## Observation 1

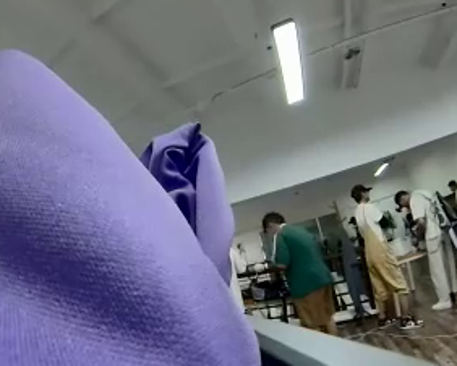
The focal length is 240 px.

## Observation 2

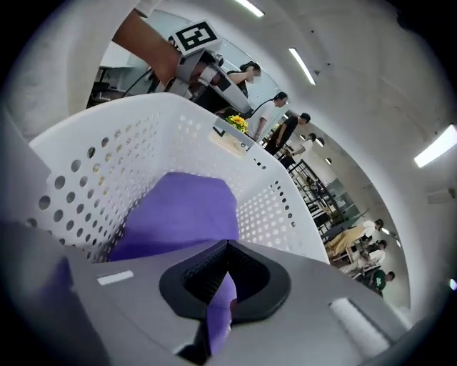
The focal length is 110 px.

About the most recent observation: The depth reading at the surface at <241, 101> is 0.16 m.
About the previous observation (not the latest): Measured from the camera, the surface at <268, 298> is 2.43 m away.
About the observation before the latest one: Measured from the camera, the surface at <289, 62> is 2.19 m away.
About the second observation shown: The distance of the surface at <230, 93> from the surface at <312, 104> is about 4.68 m.
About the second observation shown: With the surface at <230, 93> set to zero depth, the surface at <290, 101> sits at 2.96 m.
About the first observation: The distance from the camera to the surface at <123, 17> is 2.09 m.
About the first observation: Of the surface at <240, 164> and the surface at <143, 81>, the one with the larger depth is the surface at <240, 164>.
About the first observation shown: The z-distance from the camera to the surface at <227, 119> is 4.35 m.
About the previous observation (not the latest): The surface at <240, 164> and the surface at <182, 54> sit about 1.98 m from each other.
